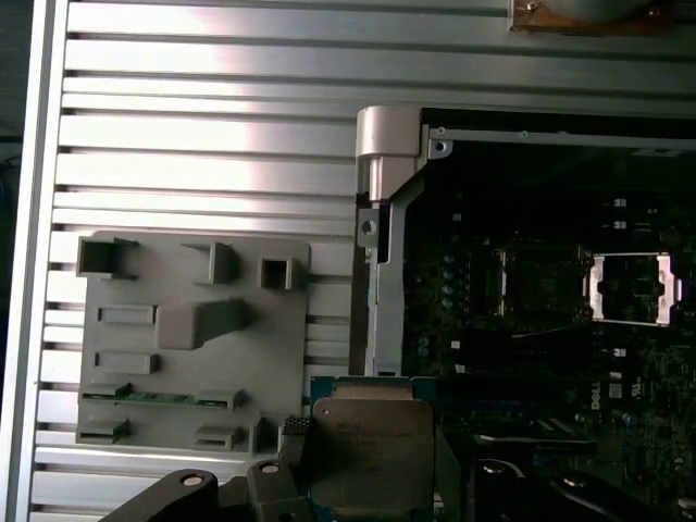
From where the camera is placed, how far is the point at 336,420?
0.495ft

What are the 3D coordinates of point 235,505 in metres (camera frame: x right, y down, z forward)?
(-0.027, 0.058, 0.104)

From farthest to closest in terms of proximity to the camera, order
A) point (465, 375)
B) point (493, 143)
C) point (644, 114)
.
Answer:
1. point (644, 114)
2. point (465, 375)
3. point (493, 143)

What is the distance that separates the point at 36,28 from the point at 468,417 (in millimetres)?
574

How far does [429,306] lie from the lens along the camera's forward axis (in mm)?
401

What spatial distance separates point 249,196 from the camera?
0.431 metres

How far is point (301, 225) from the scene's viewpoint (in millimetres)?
428

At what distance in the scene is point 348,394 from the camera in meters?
0.154

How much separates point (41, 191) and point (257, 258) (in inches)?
9.18

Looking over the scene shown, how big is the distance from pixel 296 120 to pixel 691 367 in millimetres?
443

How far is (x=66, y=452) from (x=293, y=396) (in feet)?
0.764

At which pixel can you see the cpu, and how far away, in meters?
[370, 440], 0.150 meters

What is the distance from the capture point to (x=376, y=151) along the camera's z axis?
0.849 feet

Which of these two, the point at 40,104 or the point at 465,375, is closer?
the point at 465,375

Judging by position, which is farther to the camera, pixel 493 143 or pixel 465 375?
pixel 465 375

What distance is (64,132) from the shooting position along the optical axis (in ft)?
1.439

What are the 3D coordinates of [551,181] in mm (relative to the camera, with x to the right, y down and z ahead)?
(182, -75, 379)

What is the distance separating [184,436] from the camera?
41.4cm
